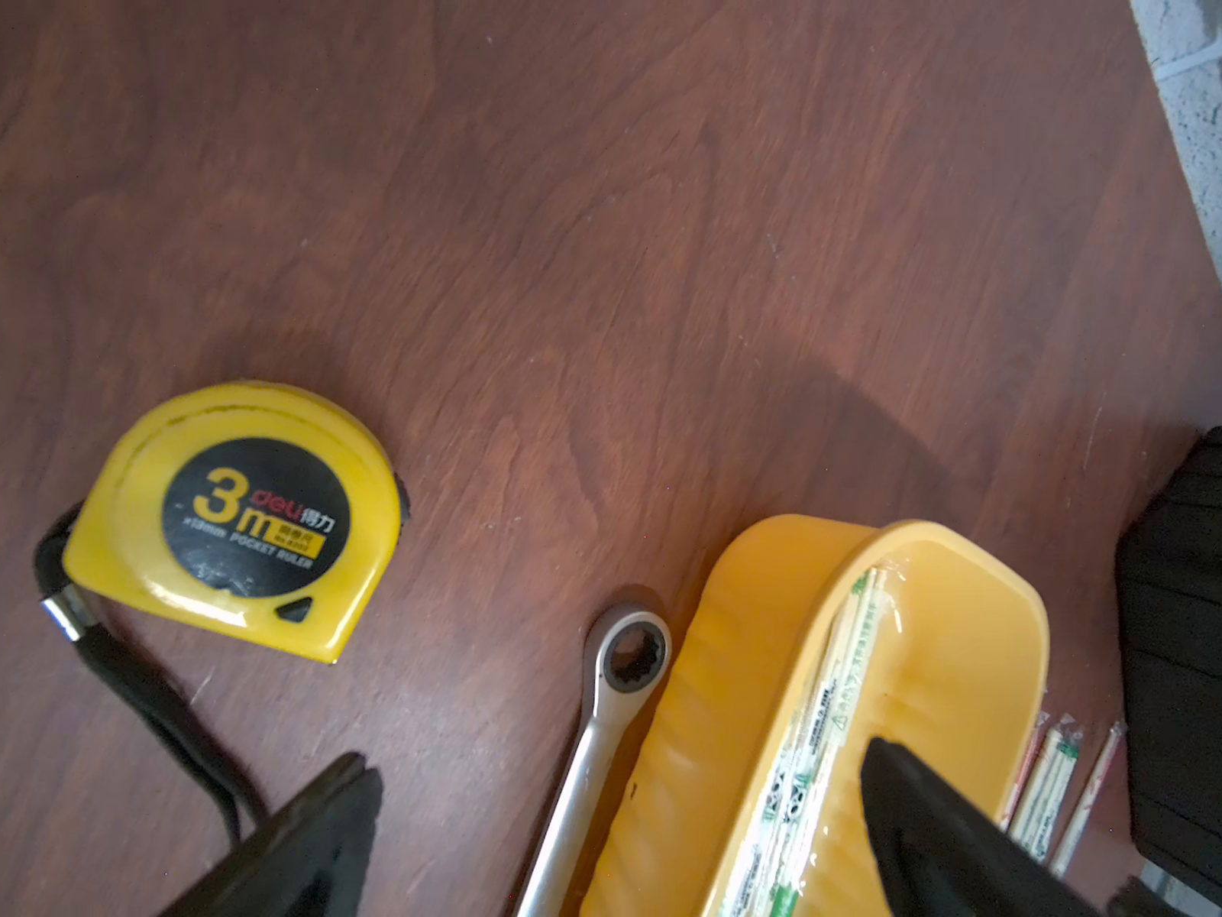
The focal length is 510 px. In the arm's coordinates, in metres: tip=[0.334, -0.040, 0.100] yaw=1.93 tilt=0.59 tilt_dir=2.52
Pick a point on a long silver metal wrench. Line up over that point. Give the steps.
Long silver metal wrench: at (625, 666)
Where the gripper would land: (503, 590)
Offset right in the picture ~ 0.044 m
Offset up in the picture ~ -0.036 m
Picture right, in the arm's axes = (cos(yaw), sin(yaw)) = (cos(1.93), sin(1.93)) = (-0.352, 0.936)
Picture up, in the arm's axes = (-sin(yaw), cos(yaw)) = (-0.936, -0.352)
Move = offset right * picture right + offset up * picture up = 0.044 * (-0.352, 0.936) + (-0.036) * (-0.936, -0.352) = (0.018, 0.054) m
Goal = tip + move = (0.334, -0.040) + (0.018, 0.054) = (0.352, 0.014) m
Distance to move = sqrt(0.018**2 + 0.054**2) = 0.057 m
Lined up before moving (within 0.02 m)? 0.057 >= 0.02, so no
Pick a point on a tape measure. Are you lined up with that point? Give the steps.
Tape measure: at (243, 513)
Where the gripper would land: (503, 590)
Offset right in the picture ~ -0.063 m
Offset up in the picture ~ 0.037 m
Picture right, in the arm's axes = (cos(yaw), sin(yaw)) = (cos(1.93), sin(1.93)) = (-0.352, 0.936)
Picture up, in the arm's axes = (-sin(yaw), cos(yaw)) = (-0.936, -0.352)
Move = offset right * picture right + offset up * picture up = -0.063 * (-0.352, 0.936) + 0.037 * (-0.936, -0.352) = (-0.012, -0.072) m
Goal = tip + move = (0.334, -0.040) + (-0.012, -0.072) = (0.322, -0.112) m
Distance to move = sqrt((-0.012)**2 + (-0.072)**2) = 0.073 m
Lined up (within 0.02 m)? 0.073 >= 0.02, so no
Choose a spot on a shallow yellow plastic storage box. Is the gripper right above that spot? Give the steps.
Shallow yellow plastic storage box: at (955, 676)
Where the gripper would land: (503, 590)
Offset right in the picture ~ 0.190 m
Offset up in the picture ~ -0.060 m
Picture right, in the arm's axes = (cos(yaw), sin(yaw)) = (cos(1.93), sin(1.93)) = (-0.352, 0.936)
Picture up, in the arm's axes = (-sin(yaw), cos(yaw)) = (-0.936, -0.352)
Move = offset right * picture right + offset up * picture up = 0.190 * (-0.352, 0.936) + (-0.060) * (-0.936, -0.352) = (-0.011, 0.199) m
Goal = tip + move = (0.334, -0.040) + (-0.011, 0.199) = (0.323, 0.159) m
Distance to move = sqrt((-0.011)**2 + 0.199**2) = 0.199 m
Lined up (within 0.02 m)? 0.199 >= 0.02, so no
